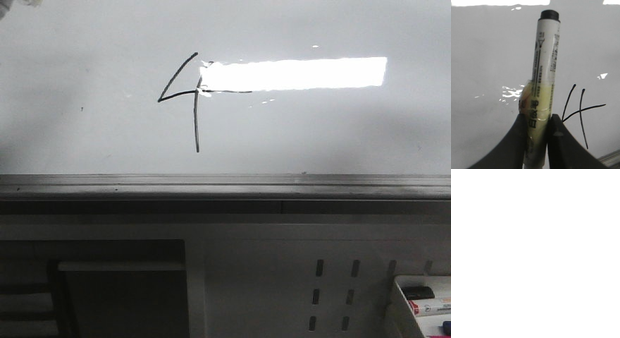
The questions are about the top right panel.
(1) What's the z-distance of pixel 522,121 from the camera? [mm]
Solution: 101
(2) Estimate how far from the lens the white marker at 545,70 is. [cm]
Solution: 10.8
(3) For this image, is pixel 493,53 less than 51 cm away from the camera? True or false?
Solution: True
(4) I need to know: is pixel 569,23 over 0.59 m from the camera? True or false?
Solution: False
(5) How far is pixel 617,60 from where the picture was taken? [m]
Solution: 0.293
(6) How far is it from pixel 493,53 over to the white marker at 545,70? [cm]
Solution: 12.9
